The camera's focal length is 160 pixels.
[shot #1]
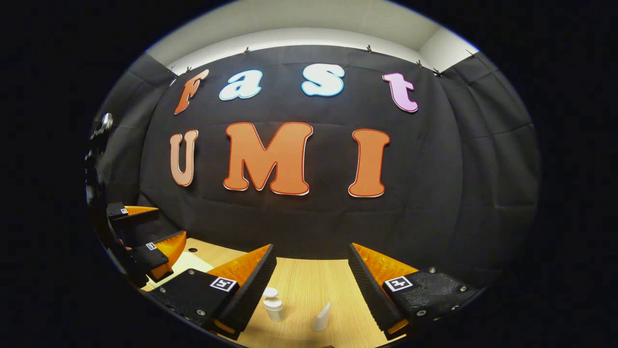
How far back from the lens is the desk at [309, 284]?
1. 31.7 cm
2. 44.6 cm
2
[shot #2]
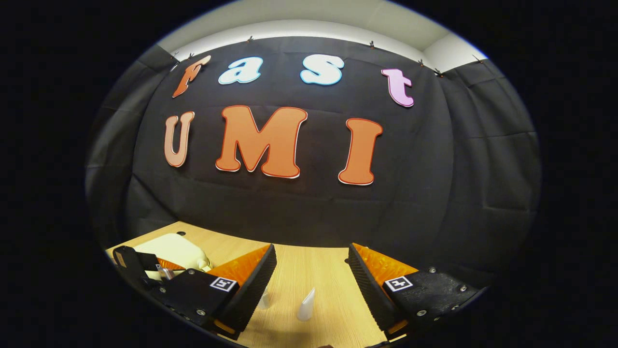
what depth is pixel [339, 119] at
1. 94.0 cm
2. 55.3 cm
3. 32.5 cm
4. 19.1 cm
2
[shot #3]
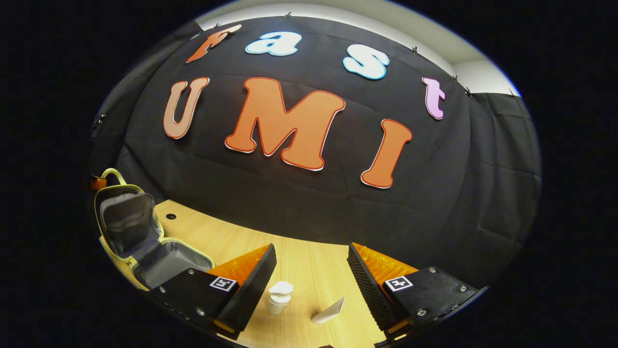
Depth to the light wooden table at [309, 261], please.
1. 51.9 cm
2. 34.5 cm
1
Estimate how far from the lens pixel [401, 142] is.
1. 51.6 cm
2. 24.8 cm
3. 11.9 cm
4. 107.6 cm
1
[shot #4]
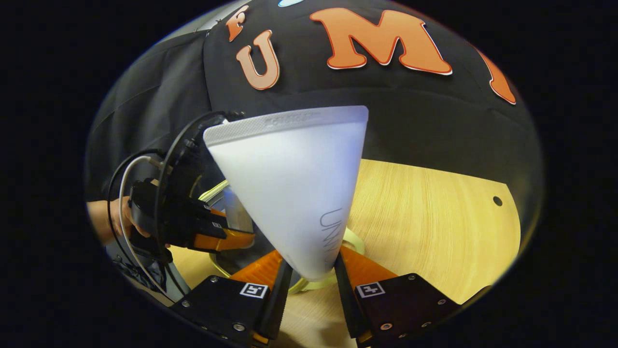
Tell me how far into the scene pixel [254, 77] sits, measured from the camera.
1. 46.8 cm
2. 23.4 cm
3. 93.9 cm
1
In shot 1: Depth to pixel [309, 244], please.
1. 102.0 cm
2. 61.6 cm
2
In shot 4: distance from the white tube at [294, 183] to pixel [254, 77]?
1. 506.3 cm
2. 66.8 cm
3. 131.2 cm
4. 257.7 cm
2
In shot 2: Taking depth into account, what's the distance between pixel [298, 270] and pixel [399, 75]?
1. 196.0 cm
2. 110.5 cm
2
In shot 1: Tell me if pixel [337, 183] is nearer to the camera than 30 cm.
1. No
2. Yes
1
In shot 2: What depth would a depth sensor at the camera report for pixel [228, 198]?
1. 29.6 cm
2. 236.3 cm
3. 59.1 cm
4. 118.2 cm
3
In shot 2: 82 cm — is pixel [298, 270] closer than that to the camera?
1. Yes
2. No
1
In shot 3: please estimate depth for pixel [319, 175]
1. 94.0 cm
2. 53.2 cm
2
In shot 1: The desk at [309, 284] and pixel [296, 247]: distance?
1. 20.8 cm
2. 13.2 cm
1
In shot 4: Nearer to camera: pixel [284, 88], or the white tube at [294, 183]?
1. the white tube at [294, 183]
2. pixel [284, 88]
1
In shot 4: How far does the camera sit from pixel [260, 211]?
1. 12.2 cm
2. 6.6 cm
2
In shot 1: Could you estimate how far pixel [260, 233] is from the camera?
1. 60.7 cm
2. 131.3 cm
1
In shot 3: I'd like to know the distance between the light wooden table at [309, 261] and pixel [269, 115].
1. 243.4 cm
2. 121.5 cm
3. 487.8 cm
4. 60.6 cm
4
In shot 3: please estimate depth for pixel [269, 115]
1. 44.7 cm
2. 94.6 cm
1
